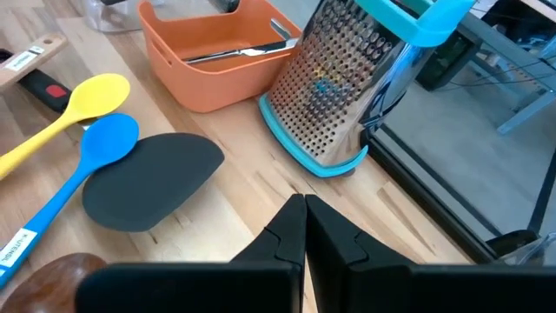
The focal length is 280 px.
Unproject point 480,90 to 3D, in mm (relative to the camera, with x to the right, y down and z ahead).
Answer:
(2104, -697, 2910)

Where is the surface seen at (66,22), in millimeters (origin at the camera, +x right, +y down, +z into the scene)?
(-290, -186, 384)

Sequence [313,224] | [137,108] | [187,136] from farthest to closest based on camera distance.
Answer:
[137,108] → [187,136] → [313,224]

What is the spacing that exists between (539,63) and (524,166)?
0.816 metres

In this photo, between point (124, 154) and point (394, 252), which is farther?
point (124, 154)

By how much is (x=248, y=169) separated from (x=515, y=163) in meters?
2.751

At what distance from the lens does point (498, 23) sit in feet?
7.866

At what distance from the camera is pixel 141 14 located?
12.64 inches

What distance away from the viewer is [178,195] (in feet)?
0.824

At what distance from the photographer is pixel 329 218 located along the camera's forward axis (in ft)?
0.263

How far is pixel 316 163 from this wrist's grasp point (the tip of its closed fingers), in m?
0.242

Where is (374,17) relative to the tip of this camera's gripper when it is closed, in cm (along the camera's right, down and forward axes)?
(7.1, -13.7, 12.8)

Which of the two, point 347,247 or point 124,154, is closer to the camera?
point 347,247

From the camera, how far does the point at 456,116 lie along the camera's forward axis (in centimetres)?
242.5

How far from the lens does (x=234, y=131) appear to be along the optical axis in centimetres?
36.8

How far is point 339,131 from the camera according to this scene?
1.013 feet

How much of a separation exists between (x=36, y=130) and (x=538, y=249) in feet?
1.750

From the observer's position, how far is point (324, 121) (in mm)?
316

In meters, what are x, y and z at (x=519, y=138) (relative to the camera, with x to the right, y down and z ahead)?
(2.183, -0.175, 2.540)

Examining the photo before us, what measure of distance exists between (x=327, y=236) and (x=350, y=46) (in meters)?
0.237

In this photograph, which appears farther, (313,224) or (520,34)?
(520,34)

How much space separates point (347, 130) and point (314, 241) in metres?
0.240

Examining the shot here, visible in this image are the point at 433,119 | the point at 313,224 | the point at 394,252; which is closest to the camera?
the point at 394,252

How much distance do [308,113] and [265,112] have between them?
72mm

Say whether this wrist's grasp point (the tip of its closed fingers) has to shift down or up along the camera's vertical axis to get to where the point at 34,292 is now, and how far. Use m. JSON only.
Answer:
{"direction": "down", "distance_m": 0.074}

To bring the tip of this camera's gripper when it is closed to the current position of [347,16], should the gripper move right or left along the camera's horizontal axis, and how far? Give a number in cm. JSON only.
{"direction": "right", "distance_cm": 5.3}

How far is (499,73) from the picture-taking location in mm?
2756
